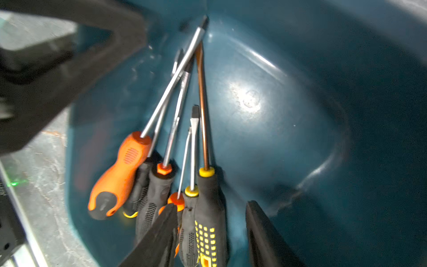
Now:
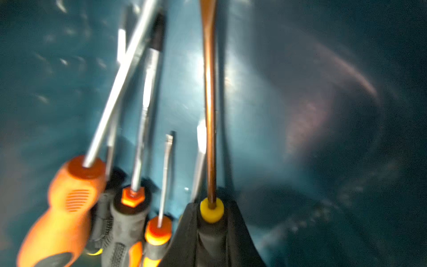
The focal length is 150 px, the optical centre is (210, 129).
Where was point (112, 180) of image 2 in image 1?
[152, 157]
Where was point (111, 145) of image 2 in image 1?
[156, 131]
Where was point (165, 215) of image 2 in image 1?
[187, 190]
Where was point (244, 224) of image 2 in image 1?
on the gripper
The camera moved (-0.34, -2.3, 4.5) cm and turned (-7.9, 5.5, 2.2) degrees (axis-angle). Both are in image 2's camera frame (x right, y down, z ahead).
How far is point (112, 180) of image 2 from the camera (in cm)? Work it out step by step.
Same point in image 1: (152, 157)
Lens distortion: small
With the camera's turn undone = (152, 157) rotated by (7.9, -5.5, -2.2) degrees = (137, 139)
Parallax in y = 139 - 180 = -41 px
Pixels from centre = 139 - 129 = 10 px
Depth = (focal length · move down - pixels from centre · move ahead) / parallax = (150 · (-2.3) - 10 · 4.5) / (-41) = (-345 - 45) / (-41) = -390 / (-41) = 9.5 cm
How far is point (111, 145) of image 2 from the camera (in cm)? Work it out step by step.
Same point in image 1: (156, 131)
Lens distortion: small
With the camera's turn undone = (156, 131) rotated by (7.9, -5.5, -2.2) degrees = (138, 112)
Parallax in y = 112 - 145 = -33 px
Pixels from centre = 112 - 129 = -17 px
Depth = (focal length · move down - pixels from centre · move ahead) / parallax = (150 · (-2.3) - (-17) · 4.5) / (-33) = (-345 - (-76.5)) / (-33) = -268.5 / (-33) = 8.1 cm
